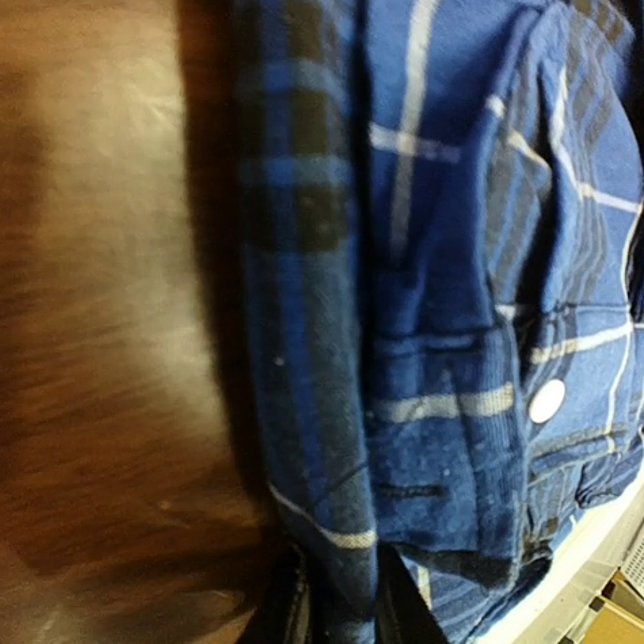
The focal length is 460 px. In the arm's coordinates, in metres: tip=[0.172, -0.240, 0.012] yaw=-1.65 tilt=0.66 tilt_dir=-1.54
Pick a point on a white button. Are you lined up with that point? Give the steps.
White button: at (547, 403)
Spot straight below the gripper: (327, 552)
Offset right in the image ≈ 0.060 m
Offset up in the image ≈ 0.025 m
Image right, in the arm's axes = (cos(yaw), sin(yaw)) = (cos(-1.65), sin(-1.65)) = (-0.079, -0.997)
Image up, in the arm's axes = (-sin(yaw), cos(yaw)) = (0.997, -0.079)
Move = offset right * image right + offset up * image up = 0.060 * (-0.079, -0.997) + 0.025 * (0.997, -0.079) = (0.020, -0.062) m
New position = tip + move = (0.172, -0.240) + (0.020, -0.062) = (0.192, -0.302) m
Distance to move = sqrt(0.020^2 + (-0.062)^2) = 0.065 m
Lined up (within 0.02 m)? 0.065 >= 0.02, so no
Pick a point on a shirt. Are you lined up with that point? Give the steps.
Shirt: at (483, 176)
Spot straight below the gripper: (327, 552)
Offset right in the image ≈ 0.012 m
Offset up in the image ≈ 0.082 m
Image right, in the arm's axes = (cos(yaw), sin(yaw)) = (cos(-1.65), sin(-1.65)) = (-0.079, -0.997)
Image up, in the arm's axes = (-sin(yaw), cos(yaw)) = (0.997, -0.079)
Move = offset right * image right + offset up * image up = 0.012 * (-0.079, -0.997) + 0.082 * (0.997, -0.079) = (0.081, -0.018) m
New position = tip + move = (0.172, -0.240) + (0.081, -0.018) = (0.253, -0.258) m
Distance to move = sqrt(0.081^2 + (-0.018)^2) = 0.083 m
Lined up (within 0.02 m)? 0.083 >= 0.02, so no
